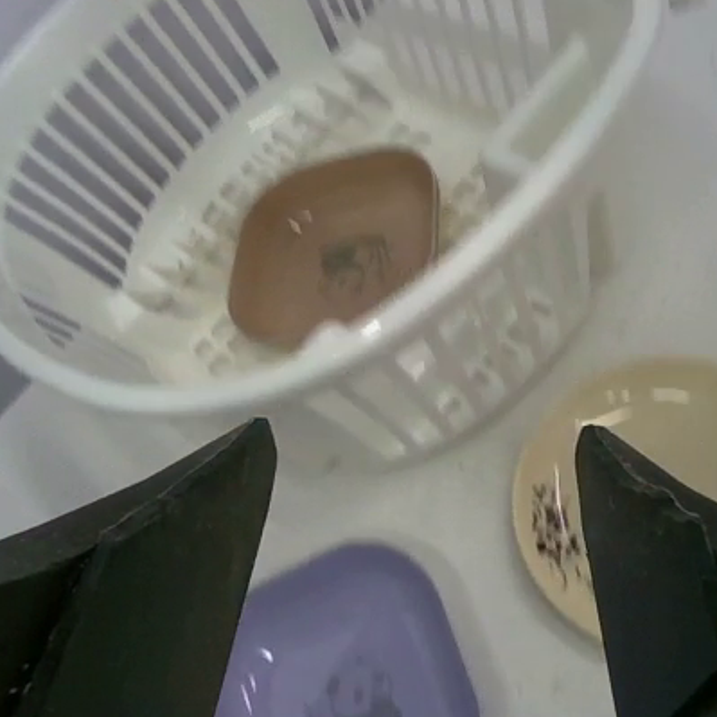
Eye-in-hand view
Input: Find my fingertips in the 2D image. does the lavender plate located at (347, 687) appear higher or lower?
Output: lower
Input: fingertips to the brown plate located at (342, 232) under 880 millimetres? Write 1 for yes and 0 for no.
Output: 1
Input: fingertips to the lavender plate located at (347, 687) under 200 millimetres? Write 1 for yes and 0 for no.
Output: 0
